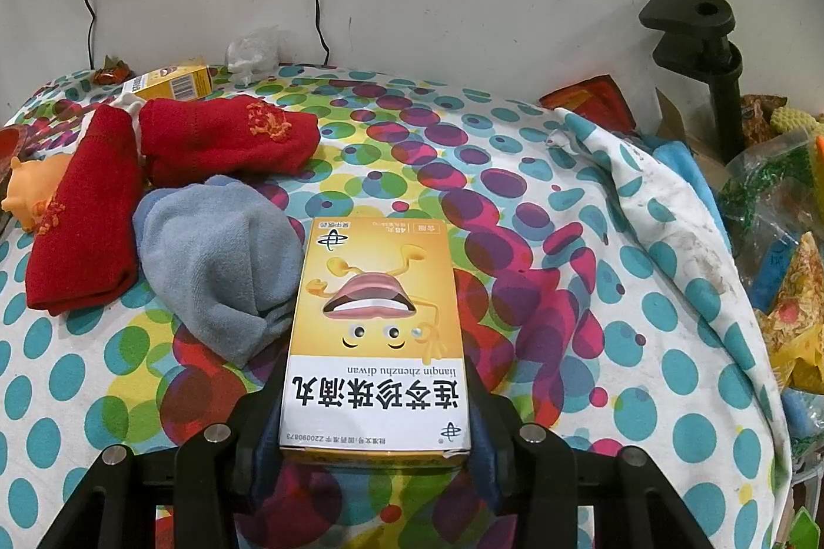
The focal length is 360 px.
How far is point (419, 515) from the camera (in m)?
0.094
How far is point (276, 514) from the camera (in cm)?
9.2
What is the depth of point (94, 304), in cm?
13.3
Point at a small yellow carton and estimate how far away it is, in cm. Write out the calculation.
Position in the image: (374, 378)
Edge pixels: (290, 340), (461, 344)
Size in the image = √((461 − 290)² + (344 − 340)²) = 171 px
True size ≈ 5.0 cm
Distance = focal length × true size / size in the image = 360 × 5.0 / 171 = 10.5 cm
